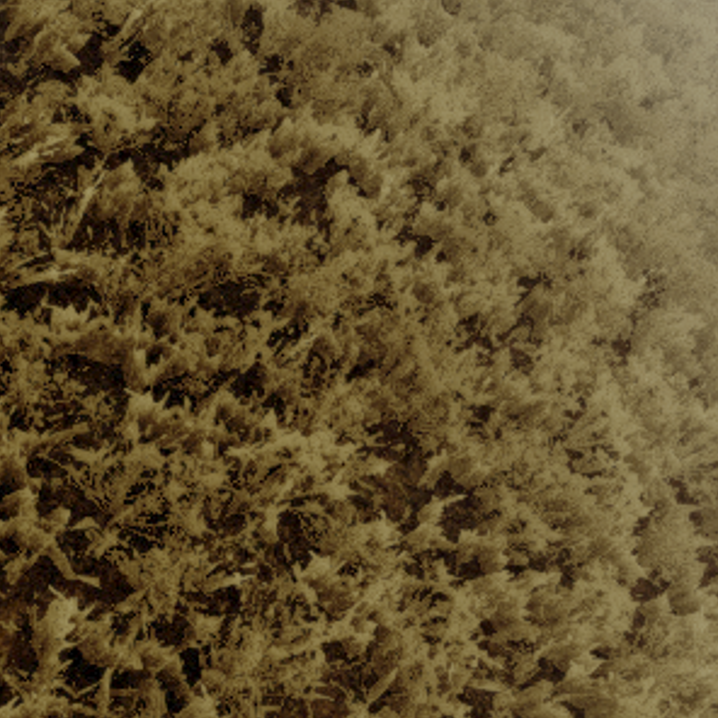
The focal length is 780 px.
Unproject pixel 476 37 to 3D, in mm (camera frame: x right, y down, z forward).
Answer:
(1147, -3065, 7132)

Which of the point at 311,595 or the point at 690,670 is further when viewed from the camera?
the point at 690,670

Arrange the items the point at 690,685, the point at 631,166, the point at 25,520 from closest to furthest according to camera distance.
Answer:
the point at 25,520, the point at 690,685, the point at 631,166

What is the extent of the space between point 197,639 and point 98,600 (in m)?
0.53

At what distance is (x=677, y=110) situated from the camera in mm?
8565

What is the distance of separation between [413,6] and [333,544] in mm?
4853

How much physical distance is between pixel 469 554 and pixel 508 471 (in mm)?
818

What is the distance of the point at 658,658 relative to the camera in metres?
4.62

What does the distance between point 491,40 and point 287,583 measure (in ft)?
19.7

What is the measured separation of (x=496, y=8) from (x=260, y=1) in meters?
3.30

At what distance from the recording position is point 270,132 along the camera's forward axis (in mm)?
5579

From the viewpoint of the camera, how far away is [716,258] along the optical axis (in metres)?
7.60

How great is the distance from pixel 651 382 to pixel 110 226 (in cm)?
376

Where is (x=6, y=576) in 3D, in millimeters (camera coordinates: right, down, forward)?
(-1448, 899, 3550)

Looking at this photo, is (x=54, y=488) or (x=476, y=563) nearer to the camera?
(x=54, y=488)

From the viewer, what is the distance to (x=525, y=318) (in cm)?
596

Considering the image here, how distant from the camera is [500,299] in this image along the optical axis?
17.2 feet

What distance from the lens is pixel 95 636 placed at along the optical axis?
3.37 m

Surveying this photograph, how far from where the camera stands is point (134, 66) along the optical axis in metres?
5.26

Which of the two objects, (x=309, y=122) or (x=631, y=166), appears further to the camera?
(x=631, y=166)

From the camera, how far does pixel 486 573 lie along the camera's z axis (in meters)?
4.66

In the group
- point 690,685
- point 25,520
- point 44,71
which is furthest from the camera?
point 44,71

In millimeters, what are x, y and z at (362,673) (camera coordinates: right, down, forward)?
(50, 1569, 4028)
